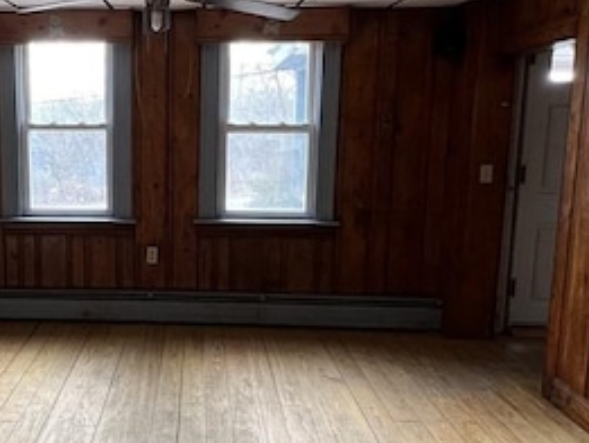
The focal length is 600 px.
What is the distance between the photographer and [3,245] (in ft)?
13.4

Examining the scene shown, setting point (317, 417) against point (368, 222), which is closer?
point (317, 417)

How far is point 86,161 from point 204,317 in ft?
4.71

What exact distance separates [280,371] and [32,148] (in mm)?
2360

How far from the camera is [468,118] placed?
4.27m

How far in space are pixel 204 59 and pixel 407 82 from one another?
1.40 metres

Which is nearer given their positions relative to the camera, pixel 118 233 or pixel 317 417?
pixel 317 417

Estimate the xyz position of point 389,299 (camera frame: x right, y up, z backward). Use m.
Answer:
(0.61, -0.55, -4.52)

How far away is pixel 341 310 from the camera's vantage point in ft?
14.8

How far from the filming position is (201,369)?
3548 mm

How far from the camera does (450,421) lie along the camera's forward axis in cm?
319

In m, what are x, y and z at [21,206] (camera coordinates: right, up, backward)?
(-2.03, 0.11, -4.08)

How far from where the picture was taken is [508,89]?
13.8ft

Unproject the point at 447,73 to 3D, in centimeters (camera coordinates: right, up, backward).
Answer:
(97, 101, -436)

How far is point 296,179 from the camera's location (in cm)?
445

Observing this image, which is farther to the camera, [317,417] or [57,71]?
[57,71]

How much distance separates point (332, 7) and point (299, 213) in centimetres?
143

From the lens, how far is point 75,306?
419 cm

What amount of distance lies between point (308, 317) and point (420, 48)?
6.60 feet

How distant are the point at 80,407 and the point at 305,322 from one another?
76.4 inches

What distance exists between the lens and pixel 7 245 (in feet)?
13.4
